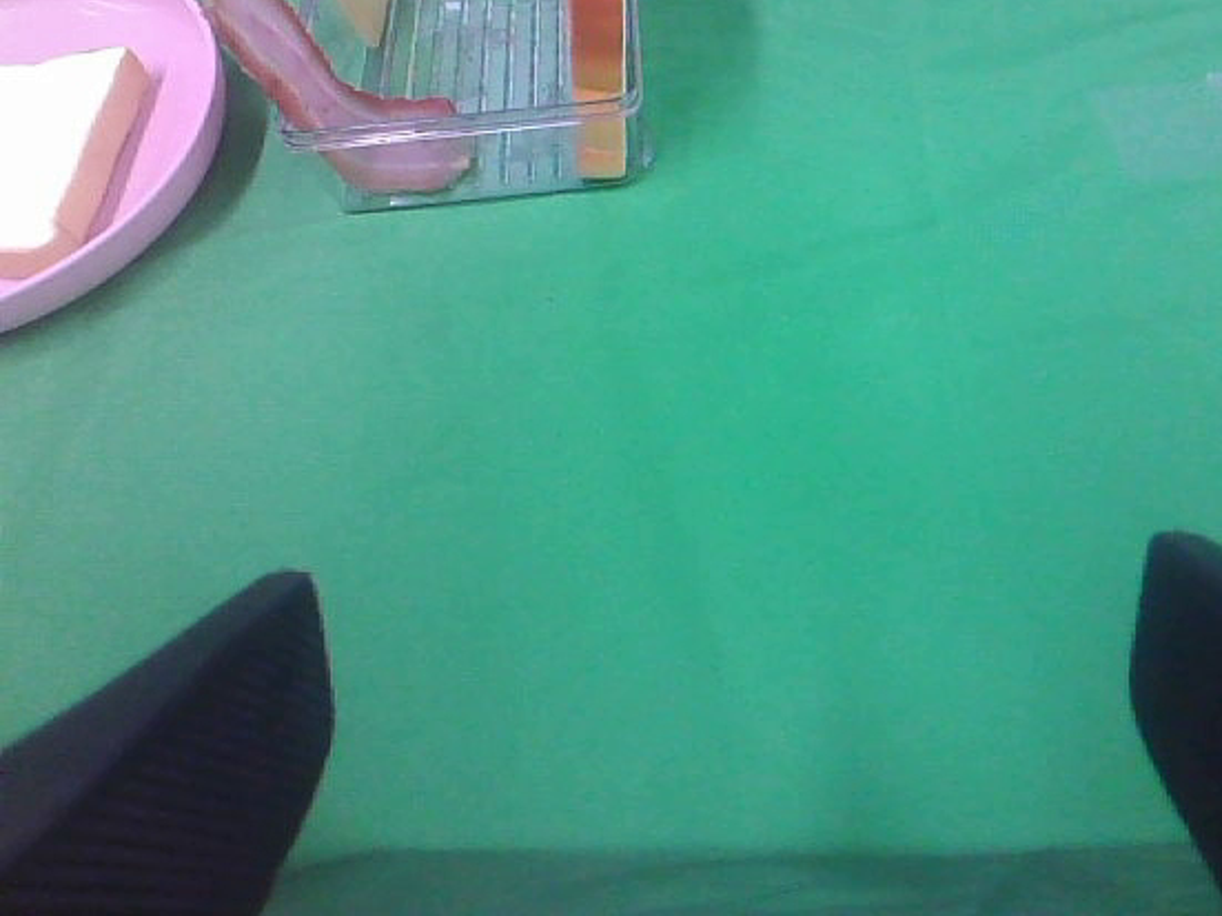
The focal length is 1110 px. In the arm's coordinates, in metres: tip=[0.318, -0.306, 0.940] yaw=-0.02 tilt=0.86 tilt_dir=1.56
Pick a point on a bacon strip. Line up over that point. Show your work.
Bacon strip: at (258, 27)
Where the gripper would land: (700, 819)
Offset right in the picture ≈ -0.152 m
Offset up in the picture ≈ 0.252 m
Picture right, in the arm's axes = (cos(yaw), sin(yaw)) = (cos(-0.02), sin(-0.02)) = (1.000, -0.020)
Picture up, in the arm's axes = (-sin(yaw), cos(yaw)) = (0.020, 1.000)
Move = offset right · picture right + offset up · picture up = -0.152 · (1.000, -0.020) + 0.252 · (0.020, 1.000) = (-0.147, 0.255) m
Goal = tip + move = (0.318, -0.306) + (-0.147, 0.255) = (0.171, -0.051) m
Distance to move = √((-0.147)² + 0.255²) = 0.294 m
Already lined up (within 0.02 m)? 0.294 ≥ 0.02, so no
